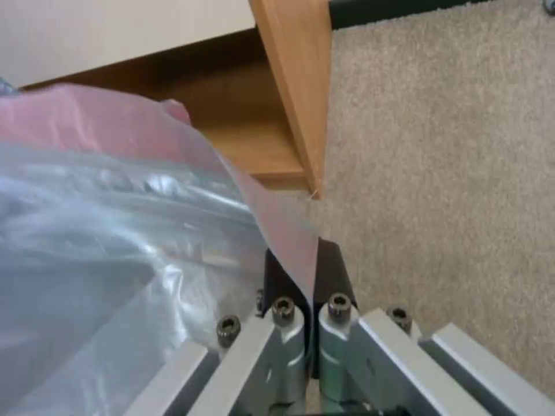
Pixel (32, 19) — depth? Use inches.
12 inches.
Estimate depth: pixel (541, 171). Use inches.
17 inches.
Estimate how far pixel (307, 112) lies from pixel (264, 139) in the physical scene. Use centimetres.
10 centimetres.
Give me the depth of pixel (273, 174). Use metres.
0.49 metres.
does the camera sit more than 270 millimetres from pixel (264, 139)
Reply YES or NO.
YES.
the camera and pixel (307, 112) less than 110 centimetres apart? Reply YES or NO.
YES.
